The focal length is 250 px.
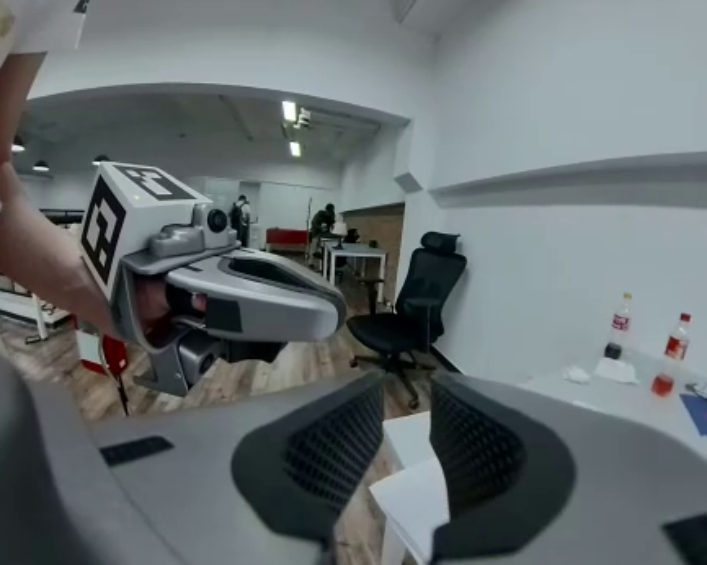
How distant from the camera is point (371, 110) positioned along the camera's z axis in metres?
1.897

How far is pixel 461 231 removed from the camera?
5.946ft

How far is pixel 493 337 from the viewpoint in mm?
1469

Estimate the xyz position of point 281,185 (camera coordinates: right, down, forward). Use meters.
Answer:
(-1.631, -2.099, 5.234)

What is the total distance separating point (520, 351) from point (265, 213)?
540.6 cm

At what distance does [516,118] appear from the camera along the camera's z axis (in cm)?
100.8

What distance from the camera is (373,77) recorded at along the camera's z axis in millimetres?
1783

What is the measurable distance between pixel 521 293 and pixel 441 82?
197.5 centimetres

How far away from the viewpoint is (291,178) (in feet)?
17.088

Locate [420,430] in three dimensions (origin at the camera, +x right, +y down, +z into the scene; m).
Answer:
(0.121, 0.292, 0.443)

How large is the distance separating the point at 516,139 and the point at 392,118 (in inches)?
53.68

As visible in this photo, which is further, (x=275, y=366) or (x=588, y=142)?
(x=275, y=366)

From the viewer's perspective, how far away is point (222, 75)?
5.084 feet

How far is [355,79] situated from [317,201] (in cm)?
379.8

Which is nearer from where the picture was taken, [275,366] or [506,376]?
[506,376]

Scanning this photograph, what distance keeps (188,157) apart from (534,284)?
21.525ft

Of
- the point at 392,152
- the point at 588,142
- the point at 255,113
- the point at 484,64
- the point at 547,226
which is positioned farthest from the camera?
the point at 255,113

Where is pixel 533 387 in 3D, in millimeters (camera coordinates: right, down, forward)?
(462, 296, 537)

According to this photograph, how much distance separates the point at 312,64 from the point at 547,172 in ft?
6.602

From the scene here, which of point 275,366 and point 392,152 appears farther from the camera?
point 392,152

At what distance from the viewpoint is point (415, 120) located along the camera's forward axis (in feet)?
6.323

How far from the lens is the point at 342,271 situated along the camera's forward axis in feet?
17.231

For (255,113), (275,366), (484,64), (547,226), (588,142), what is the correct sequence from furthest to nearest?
(255,113) → (275,366) → (484,64) → (547,226) → (588,142)
